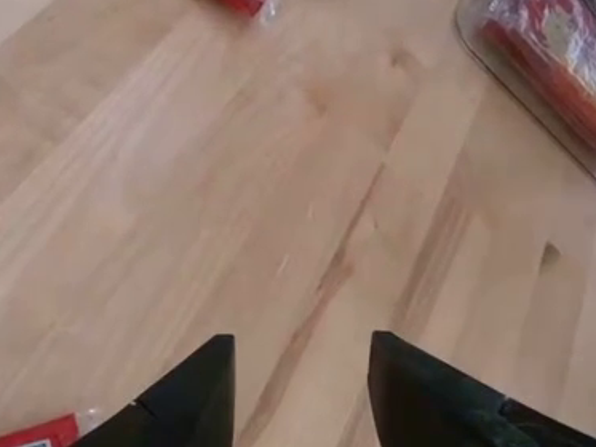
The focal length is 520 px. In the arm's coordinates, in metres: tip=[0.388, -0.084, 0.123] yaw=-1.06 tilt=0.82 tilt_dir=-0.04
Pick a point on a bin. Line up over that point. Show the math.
Bin: at (571, 85)
Spot straight below the gripper: (134, 396)
Offset right in the image ≈ 0.291 m
Offset up in the image ≈ 0.228 m
Image right, in the arm's axes = (cos(yaw), sin(yaw)) = (cos(-1.06), sin(-1.06)) = (0.489, -0.872)
Image up, in the arm's axes = (-sin(yaw), cos(yaw)) = (0.872, 0.489)
Move = offset right × image right + offset up × image up = 0.291 × (0.489, -0.872) + 0.228 × (0.872, 0.489) = (0.341, -0.142) m
New position = tip + move = (0.388, -0.084) + (0.341, -0.142) = (0.729, -0.226) m
Length of the move = √(0.341² + (-0.142)²) = 0.369 m
Already lined up (within 0.02 m)? 0.369 ≥ 0.02, so no
